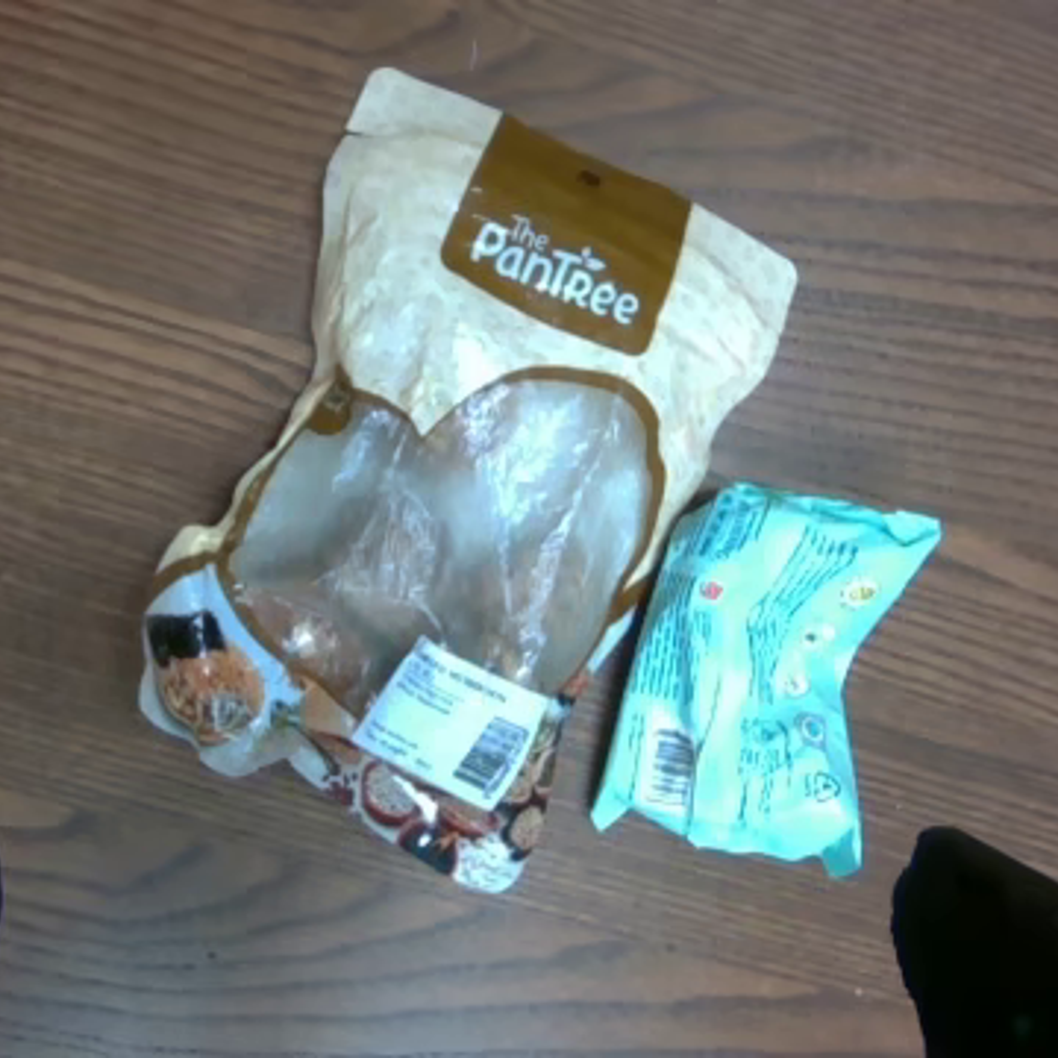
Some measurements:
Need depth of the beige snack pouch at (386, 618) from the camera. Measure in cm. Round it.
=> 27cm
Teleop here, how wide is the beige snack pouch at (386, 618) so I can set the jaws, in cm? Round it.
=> 12cm
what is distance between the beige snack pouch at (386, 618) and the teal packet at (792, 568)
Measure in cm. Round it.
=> 12cm
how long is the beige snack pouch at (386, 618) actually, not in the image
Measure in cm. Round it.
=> 21cm
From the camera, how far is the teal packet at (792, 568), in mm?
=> 285mm
